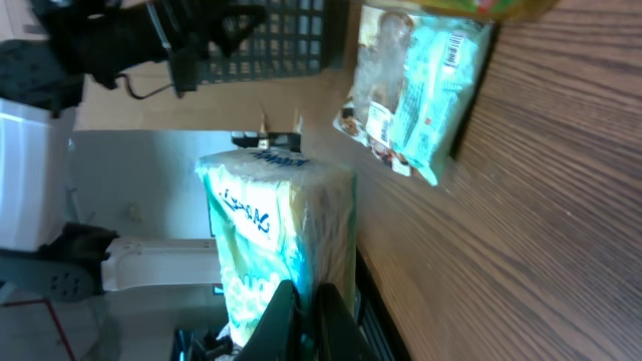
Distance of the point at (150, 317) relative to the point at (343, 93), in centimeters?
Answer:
About 530.4cm.
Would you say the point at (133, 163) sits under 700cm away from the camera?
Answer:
Yes.
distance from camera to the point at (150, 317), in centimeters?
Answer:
About 472.4cm.
